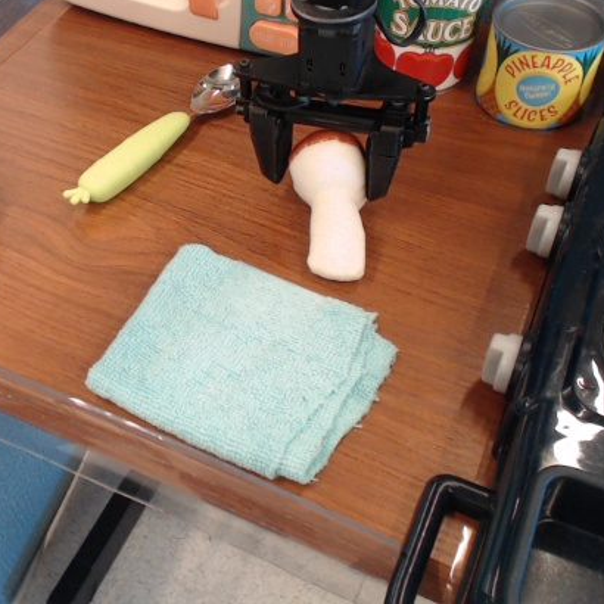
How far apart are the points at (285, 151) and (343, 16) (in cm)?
10.6
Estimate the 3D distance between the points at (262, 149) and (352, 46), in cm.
8.3
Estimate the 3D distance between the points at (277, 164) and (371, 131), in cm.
5.6
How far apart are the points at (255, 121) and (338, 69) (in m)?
0.06
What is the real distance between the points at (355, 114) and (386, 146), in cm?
2.4
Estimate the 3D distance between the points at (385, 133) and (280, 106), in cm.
5.7
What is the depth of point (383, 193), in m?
0.47
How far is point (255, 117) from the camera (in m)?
0.46
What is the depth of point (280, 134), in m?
0.48
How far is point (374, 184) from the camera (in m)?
0.47
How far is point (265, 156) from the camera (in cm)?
48.0
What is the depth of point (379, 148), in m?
0.45
